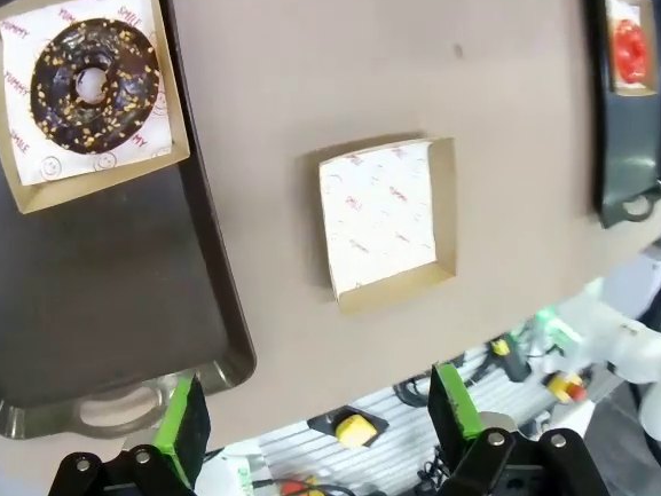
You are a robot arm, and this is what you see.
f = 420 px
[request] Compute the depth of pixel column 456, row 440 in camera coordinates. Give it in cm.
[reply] About 10.4 centimeters.
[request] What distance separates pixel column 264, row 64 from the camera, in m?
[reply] About 0.295 meters.
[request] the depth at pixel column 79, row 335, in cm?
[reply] About 30.7 centimeters.
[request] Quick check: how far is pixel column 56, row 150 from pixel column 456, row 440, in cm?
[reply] About 29.6 centimeters.
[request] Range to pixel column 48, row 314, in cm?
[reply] About 29.1 centimeters.
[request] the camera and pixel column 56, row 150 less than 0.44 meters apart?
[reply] Yes.
